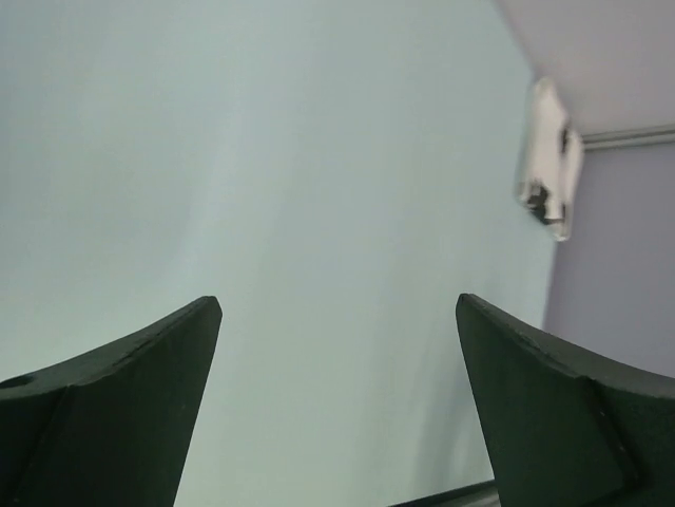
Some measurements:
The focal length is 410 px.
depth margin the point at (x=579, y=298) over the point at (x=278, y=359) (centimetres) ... 47.4
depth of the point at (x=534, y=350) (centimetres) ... 9.2
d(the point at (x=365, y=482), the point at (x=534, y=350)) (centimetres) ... 41.6
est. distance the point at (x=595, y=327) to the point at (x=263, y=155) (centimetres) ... 77.0
